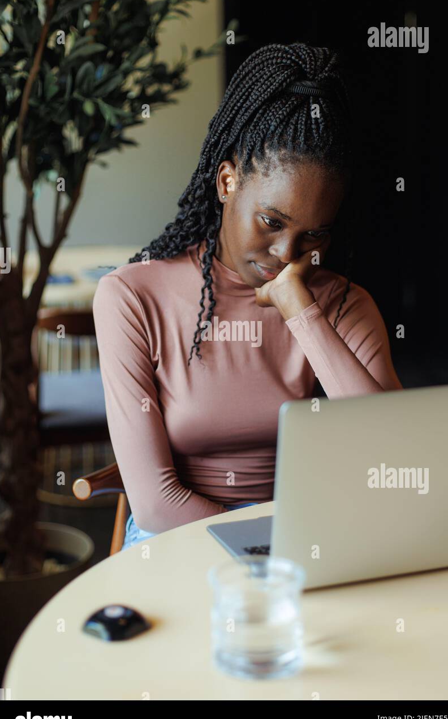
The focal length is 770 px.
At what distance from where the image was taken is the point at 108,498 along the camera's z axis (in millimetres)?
3009

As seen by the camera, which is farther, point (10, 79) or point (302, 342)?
point (10, 79)

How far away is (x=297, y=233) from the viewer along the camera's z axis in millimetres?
1275

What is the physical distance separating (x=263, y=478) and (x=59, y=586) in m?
0.82

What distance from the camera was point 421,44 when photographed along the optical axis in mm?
4409

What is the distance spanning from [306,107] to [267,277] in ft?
0.95

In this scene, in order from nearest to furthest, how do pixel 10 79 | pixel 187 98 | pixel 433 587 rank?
pixel 433 587 < pixel 10 79 < pixel 187 98

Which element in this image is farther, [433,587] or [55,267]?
[55,267]

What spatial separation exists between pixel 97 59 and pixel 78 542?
1295 mm

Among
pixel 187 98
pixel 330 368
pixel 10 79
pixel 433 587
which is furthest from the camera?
pixel 187 98

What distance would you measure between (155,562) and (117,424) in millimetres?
378

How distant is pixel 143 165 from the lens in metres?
3.12

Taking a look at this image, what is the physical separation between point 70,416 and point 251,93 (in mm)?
1353

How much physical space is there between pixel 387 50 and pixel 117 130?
8.53 ft

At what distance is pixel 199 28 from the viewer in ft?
12.3

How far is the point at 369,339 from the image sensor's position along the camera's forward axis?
141 cm

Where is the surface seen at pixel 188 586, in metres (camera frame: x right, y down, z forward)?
(-0.04, 0.25, 0.83)

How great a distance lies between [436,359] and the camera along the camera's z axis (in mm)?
4656

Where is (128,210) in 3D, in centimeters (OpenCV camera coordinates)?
(-46, -71, 369)

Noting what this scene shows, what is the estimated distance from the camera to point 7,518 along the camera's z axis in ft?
6.43

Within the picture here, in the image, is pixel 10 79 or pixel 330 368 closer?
pixel 330 368

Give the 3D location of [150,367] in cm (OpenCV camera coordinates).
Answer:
(-12, 1, 129)

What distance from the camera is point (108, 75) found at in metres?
1.54
